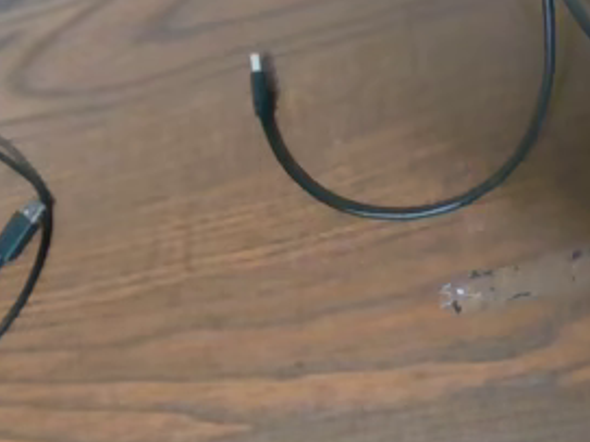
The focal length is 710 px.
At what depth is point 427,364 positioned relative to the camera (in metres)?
0.31

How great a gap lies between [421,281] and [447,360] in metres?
0.04

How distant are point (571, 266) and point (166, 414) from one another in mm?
201

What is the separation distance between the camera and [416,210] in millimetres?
330

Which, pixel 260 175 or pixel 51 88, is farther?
pixel 51 88

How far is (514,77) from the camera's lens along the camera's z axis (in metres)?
0.34

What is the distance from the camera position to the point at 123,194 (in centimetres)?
40.3

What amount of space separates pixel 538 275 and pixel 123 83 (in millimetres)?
268

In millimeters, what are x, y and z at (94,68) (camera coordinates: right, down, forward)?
(-126, -96, 445)

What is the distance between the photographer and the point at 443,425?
295 mm

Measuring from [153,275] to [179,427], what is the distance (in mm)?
82

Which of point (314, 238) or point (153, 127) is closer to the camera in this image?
point (314, 238)

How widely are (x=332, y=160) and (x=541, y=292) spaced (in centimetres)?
12.1

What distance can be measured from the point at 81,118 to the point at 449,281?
0.25 metres

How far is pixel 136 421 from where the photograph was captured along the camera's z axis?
35.0 centimetres

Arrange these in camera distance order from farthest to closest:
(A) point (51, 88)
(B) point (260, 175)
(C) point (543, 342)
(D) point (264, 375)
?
(A) point (51, 88) → (B) point (260, 175) → (D) point (264, 375) → (C) point (543, 342)

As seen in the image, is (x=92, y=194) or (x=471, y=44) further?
(x=92, y=194)

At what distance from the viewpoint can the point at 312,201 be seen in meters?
0.35

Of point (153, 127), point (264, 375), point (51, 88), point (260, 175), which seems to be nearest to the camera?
point (264, 375)

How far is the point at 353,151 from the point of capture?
355mm

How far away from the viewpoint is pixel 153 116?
1.358 feet

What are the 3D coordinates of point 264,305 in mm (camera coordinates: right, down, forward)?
(-15, 42, 346)

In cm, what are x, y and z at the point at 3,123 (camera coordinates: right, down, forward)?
(-19.0, -6.4, 46.0)
